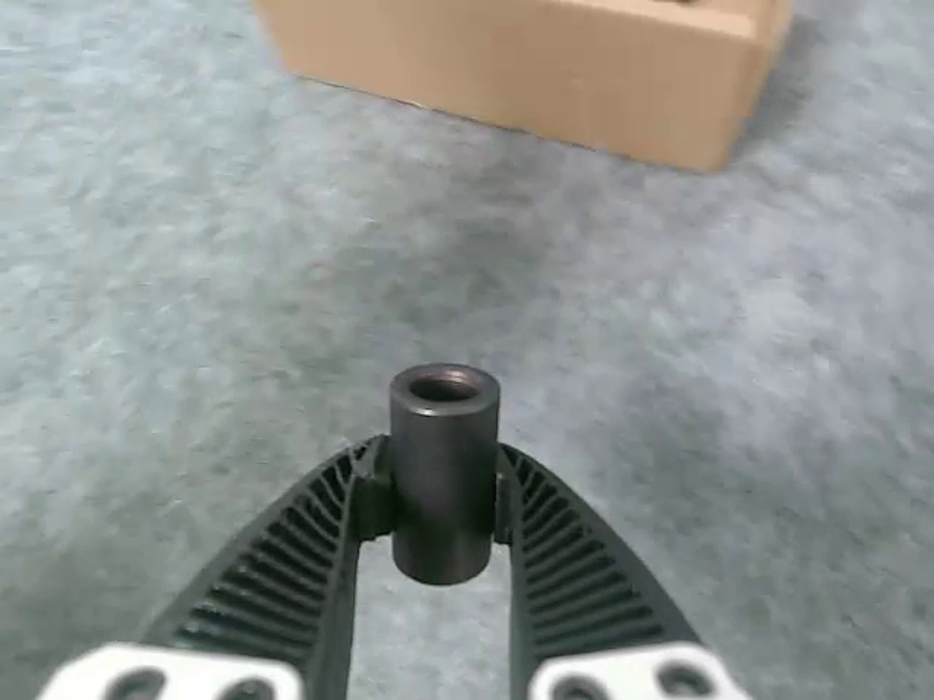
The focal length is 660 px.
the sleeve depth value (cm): 11.1
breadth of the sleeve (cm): 1.9
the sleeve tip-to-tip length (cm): 4.1
